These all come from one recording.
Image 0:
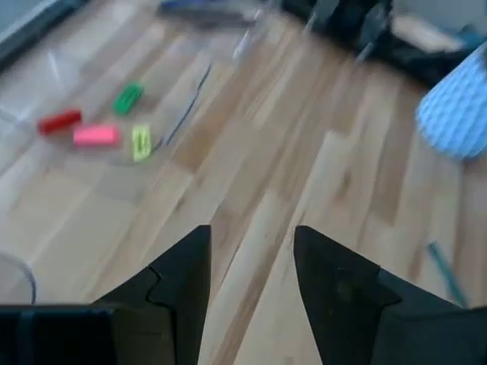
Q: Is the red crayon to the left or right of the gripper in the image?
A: left
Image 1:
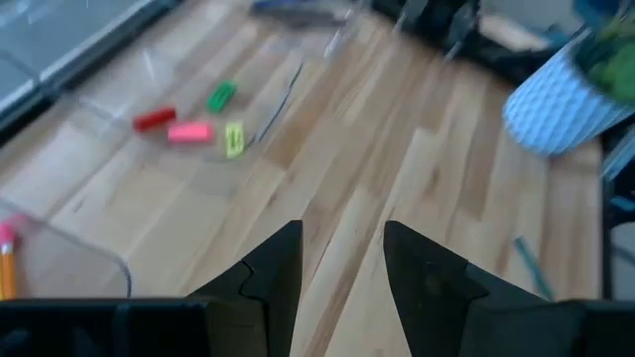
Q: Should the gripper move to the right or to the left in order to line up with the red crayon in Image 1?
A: left
